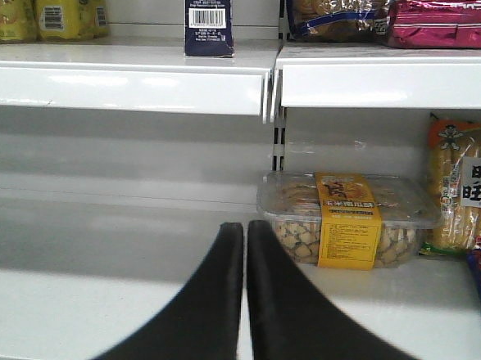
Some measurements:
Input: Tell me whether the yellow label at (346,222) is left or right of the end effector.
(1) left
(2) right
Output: (2) right
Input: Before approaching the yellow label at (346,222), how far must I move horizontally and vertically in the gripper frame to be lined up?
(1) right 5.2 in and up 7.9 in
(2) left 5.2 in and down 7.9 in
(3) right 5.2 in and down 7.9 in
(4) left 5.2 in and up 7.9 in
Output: (3) right 5.2 in and down 7.9 in
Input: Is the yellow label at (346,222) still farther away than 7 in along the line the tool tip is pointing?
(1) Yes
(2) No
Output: (1) Yes
